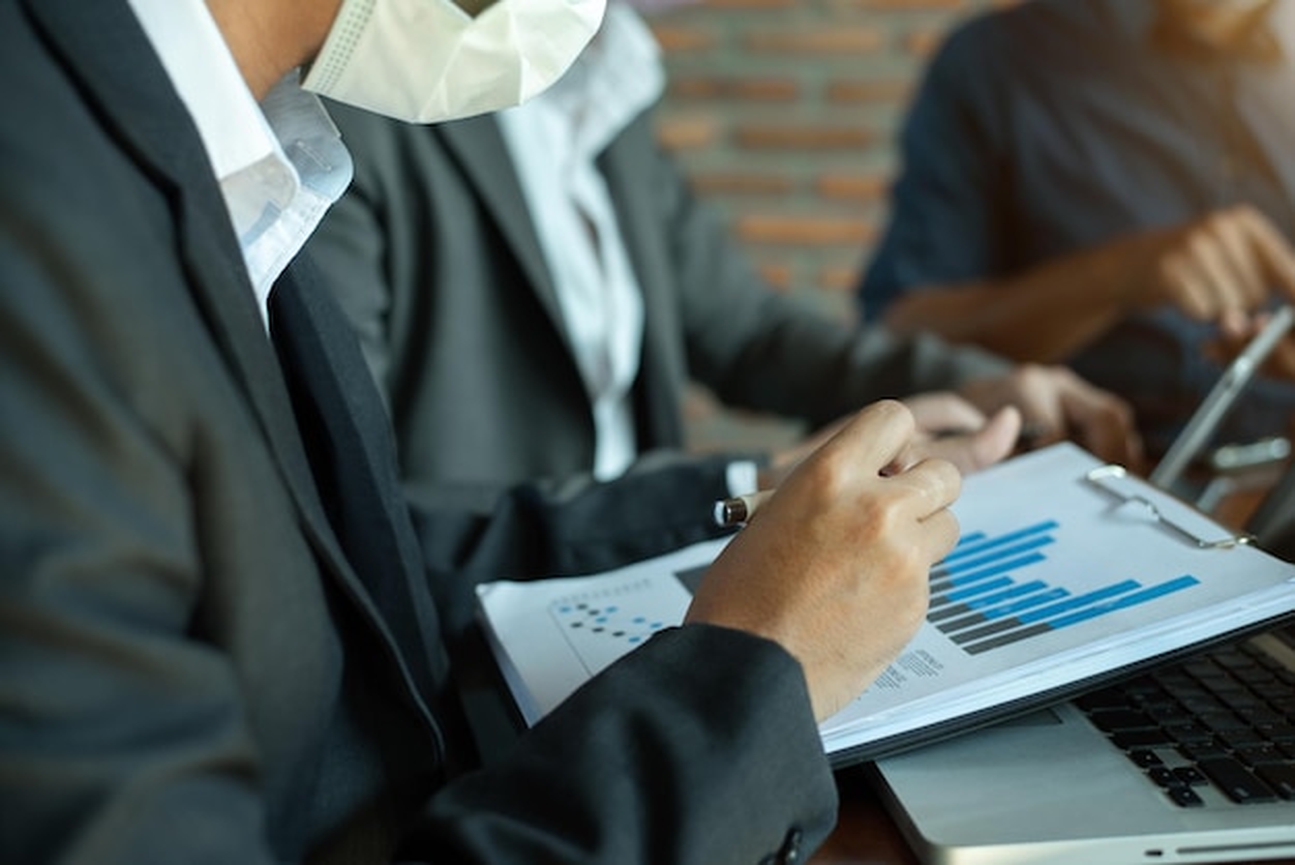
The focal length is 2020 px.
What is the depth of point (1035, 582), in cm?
88.3
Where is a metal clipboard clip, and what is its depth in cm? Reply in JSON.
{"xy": [1153, 510], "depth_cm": 91.5}
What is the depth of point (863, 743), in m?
0.82
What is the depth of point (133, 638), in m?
0.69
